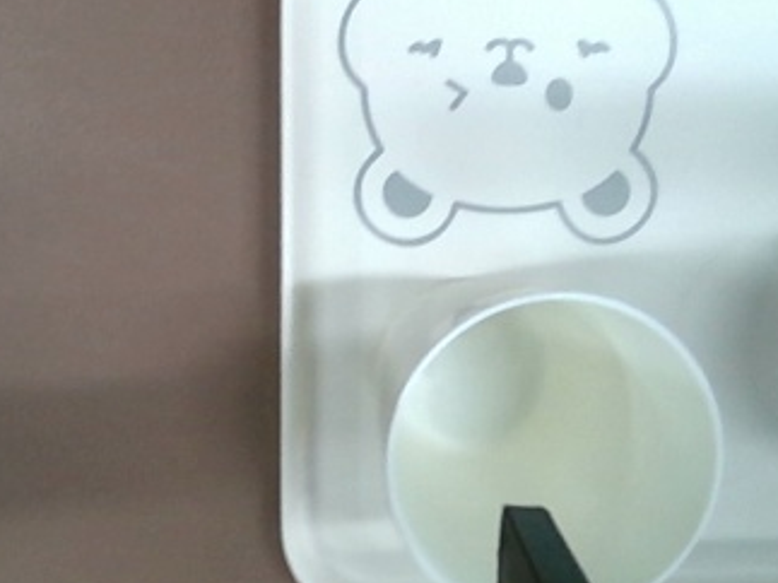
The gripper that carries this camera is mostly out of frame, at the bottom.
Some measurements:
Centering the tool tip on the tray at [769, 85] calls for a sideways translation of 16.1 centimeters to the right.
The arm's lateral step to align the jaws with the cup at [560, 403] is 9.7 centimeters to the right.
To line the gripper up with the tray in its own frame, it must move 8.7 centimeters up.
